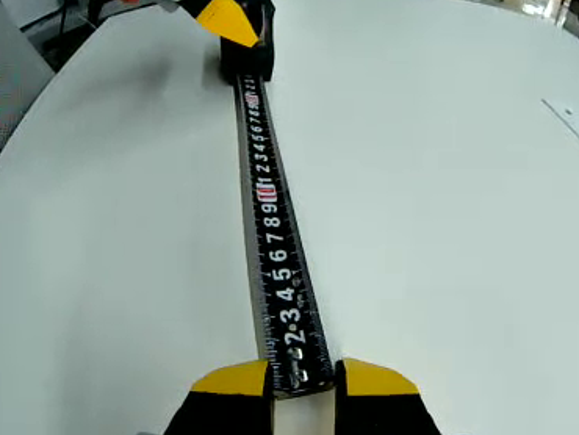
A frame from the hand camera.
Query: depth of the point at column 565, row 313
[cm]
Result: 13.1 centimeters
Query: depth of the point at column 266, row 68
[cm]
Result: 25.2 centimeters
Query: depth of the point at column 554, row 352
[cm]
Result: 11.9 centimeters
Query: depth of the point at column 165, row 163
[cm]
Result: 20.0 centimeters
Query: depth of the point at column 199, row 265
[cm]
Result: 15.6 centimeters
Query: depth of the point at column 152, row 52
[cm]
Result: 32.9 centimeters
